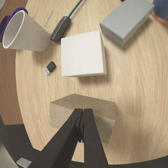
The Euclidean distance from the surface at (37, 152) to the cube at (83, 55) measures 85.7in.
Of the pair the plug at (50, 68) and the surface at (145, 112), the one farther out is the plug at (50, 68).
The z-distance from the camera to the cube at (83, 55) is 4.3in.
